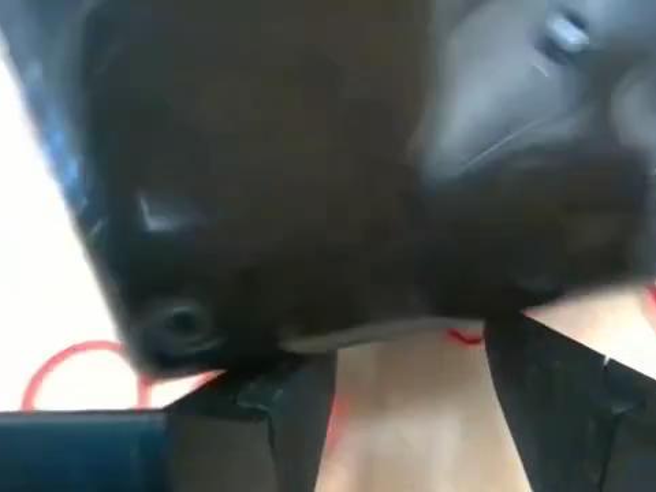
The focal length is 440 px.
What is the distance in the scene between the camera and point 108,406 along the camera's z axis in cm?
11.1

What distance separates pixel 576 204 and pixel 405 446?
0.07 metres

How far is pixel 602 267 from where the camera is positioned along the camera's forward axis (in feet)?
0.23

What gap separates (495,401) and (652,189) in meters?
0.06

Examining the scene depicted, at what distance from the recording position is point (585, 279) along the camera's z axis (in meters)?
0.07

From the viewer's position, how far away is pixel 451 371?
10.8 centimetres

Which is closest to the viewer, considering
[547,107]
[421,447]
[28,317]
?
[547,107]

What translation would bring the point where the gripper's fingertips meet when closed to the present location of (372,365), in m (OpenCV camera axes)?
(-0.010, 0.010, 0.003)

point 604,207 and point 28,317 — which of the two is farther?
point 28,317

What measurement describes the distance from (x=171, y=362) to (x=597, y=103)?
0.07 meters

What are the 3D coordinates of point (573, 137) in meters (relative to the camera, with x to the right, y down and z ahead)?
(0.036, -0.016, 0.061)

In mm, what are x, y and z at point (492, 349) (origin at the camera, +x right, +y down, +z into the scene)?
(37, 23, 96)

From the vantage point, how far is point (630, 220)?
6.5cm

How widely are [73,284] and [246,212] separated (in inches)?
3.54

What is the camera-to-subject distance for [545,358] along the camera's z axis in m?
0.07

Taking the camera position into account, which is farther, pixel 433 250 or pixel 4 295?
pixel 4 295

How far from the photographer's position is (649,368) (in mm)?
104

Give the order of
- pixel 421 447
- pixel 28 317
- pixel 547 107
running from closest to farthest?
1. pixel 547 107
2. pixel 421 447
3. pixel 28 317

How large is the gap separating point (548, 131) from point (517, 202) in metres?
0.01

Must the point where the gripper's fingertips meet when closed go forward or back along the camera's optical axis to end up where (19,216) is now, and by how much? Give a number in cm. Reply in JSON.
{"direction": "forward", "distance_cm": 3.5}

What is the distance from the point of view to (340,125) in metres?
0.06

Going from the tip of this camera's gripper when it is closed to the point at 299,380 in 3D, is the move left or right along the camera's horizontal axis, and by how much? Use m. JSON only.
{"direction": "left", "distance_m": 0.026}

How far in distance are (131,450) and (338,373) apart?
0.08 m

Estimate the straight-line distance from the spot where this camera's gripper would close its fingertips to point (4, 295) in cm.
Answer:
11.1

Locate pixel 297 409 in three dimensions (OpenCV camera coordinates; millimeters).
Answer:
(-5, 26, 72)

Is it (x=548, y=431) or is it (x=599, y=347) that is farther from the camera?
(x=599, y=347)

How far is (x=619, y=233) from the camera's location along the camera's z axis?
6.6cm
